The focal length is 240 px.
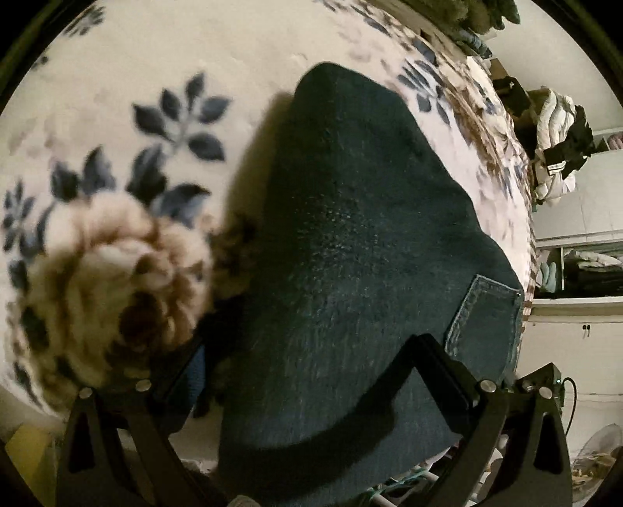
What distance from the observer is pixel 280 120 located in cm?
10.5

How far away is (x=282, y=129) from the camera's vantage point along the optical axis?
4.13 inches

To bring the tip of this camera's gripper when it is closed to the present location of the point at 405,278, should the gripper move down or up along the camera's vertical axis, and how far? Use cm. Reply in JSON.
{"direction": "up", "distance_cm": 2.7}

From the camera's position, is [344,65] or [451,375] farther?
[344,65]

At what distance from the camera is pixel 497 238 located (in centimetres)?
21.0

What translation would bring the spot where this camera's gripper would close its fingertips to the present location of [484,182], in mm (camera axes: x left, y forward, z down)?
(-179, 61, -120)

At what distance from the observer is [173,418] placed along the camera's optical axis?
0.064m

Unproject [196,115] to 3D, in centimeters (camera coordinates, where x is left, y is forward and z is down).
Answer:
(5.5, 8.8, -7.1)

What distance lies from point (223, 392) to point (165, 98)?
14.9 centimetres

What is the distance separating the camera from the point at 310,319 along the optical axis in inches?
3.72

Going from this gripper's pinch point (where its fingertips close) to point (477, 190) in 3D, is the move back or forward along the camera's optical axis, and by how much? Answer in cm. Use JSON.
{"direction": "forward", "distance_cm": 5.3}

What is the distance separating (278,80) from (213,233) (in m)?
0.086

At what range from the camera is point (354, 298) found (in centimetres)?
10.6

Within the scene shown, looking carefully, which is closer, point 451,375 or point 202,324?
point 451,375

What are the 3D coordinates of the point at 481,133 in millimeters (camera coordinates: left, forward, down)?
(-203, 203, -158)

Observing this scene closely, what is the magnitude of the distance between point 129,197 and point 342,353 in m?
0.121

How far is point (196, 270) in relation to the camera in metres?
0.102

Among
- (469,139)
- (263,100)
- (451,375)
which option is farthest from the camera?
(469,139)

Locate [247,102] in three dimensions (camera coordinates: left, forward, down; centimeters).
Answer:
(3.2, 9.5, -8.0)

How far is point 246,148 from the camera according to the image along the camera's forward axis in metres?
0.102

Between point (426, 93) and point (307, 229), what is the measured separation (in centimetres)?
17.7

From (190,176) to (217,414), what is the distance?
0.120 meters

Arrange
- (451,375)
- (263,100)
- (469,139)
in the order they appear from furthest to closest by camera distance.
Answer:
(469,139)
(263,100)
(451,375)

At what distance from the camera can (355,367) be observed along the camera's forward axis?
0.338ft

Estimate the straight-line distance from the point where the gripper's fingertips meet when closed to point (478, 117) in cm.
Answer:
32.7

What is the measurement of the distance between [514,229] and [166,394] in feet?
1.256

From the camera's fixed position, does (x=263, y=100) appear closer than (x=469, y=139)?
Yes
